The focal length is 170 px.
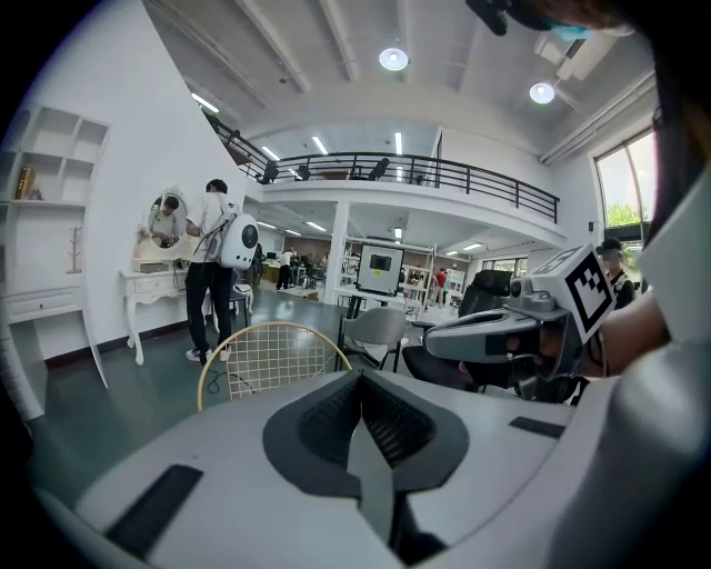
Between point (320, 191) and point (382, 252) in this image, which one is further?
point (320, 191)

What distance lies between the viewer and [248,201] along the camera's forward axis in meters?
3.568

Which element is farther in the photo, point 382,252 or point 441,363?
point 382,252

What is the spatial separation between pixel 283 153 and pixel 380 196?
5.119 metres

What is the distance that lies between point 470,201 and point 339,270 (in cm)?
282.8

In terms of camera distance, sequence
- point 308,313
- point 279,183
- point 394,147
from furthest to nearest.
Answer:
point 394,147 → point 279,183 → point 308,313

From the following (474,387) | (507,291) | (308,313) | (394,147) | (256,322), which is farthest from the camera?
(394,147)

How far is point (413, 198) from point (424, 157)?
967mm

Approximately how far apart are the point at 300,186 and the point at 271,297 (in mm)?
2492

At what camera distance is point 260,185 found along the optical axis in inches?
132.37

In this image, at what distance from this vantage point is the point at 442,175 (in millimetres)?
2707

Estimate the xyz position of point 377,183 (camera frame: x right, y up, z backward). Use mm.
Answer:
(389, 1971, -2844)

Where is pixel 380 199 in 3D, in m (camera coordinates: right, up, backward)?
(0.456, 1.692, -2.943)

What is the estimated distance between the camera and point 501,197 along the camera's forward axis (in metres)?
2.377

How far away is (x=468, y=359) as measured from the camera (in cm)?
13.1

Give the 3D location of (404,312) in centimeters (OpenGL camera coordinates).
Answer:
(30.1, -15.0, -101.3)

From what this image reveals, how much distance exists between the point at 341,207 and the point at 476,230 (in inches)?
124.22

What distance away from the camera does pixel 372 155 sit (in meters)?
2.958

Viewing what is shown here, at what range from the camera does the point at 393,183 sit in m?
2.778

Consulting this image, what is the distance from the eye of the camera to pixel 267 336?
1878mm

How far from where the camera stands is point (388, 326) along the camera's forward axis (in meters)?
1.015

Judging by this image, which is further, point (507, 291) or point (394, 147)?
point (394, 147)

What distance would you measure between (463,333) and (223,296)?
5.347 ft
